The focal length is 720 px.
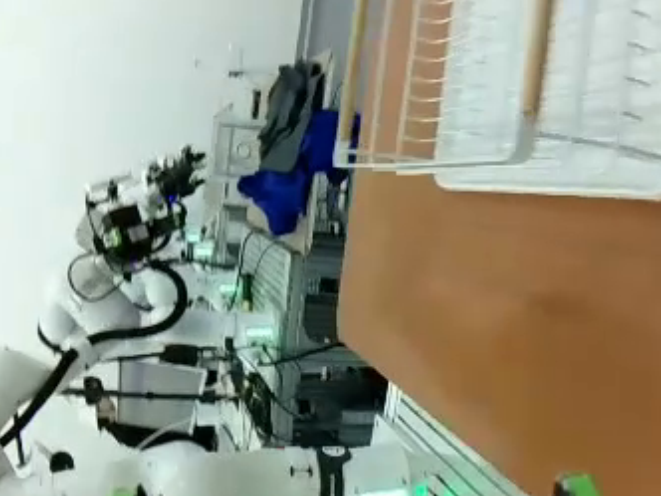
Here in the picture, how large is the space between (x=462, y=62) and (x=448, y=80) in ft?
0.144

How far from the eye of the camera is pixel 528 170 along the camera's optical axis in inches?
28.31

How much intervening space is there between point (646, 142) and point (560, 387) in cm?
23.5

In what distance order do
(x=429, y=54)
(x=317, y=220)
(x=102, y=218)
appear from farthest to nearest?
(x=317, y=220)
(x=102, y=218)
(x=429, y=54)

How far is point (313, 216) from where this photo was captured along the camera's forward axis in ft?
6.283

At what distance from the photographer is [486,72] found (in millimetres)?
820

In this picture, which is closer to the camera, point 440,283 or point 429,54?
point 440,283

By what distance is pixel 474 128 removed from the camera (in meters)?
0.841

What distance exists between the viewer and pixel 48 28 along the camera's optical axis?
143.71 inches

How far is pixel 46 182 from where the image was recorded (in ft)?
12.303

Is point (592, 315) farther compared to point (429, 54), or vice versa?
point (429, 54)

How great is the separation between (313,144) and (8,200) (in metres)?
2.457

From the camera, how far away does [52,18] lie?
3.649m

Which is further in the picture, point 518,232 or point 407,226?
point 407,226

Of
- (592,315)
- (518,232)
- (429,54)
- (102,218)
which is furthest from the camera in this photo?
(102,218)

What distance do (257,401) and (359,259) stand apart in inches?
44.78

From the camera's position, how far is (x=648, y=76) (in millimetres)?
523

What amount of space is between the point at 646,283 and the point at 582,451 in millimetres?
158

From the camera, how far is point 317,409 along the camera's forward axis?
7.034 ft

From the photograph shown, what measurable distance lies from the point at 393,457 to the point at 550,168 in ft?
1.856

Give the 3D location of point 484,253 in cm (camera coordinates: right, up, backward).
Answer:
(17.3, -0.5, -79.9)

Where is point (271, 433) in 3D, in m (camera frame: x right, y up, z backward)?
(-0.182, -0.559, -2.135)

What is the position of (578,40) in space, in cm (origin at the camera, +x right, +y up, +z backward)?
(22.7, 19.6, -62.6)
